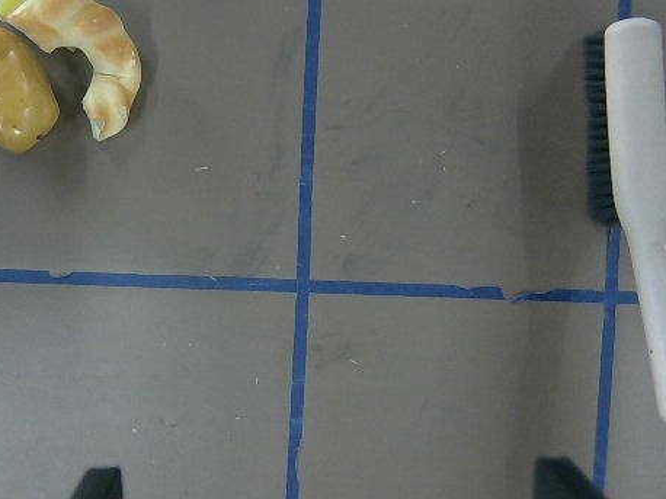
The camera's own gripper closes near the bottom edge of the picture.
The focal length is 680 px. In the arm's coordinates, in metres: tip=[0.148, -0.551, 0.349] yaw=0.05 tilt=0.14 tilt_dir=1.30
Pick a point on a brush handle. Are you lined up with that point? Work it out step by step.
Brush handle: at (637, 122)
Going straight down, the gripper lands at: (274, 325)
Offset right in the picture ≈ 0.247 m
Offset up in the picture ≈ 0.138 m
Picture right, in the arm's axes = (cos(yaw), sin(yaw)) = (cos(0.05), sin(0.05)) = (0.999, 0.050)
Picture up, in the arm's axes = (-sin(yaw), cos(yaw)) = (-0.050, 0.999)
Move = offset right * picture right + offset up * picture up = 0.247 * (0.999, 0.050) + 0.138 * (-0.050, 0.999) = (0.240, 0.150) m
Target = tip + move = (0.148, -0.551) + (0.240, 0.150) = (0.388, -0.401) m
Distance to move = sqrt(0.240^2 + 0.150^2) = 0.283 m
Lined up (within 0.02 m)? 0.283 >= 0.02, so no
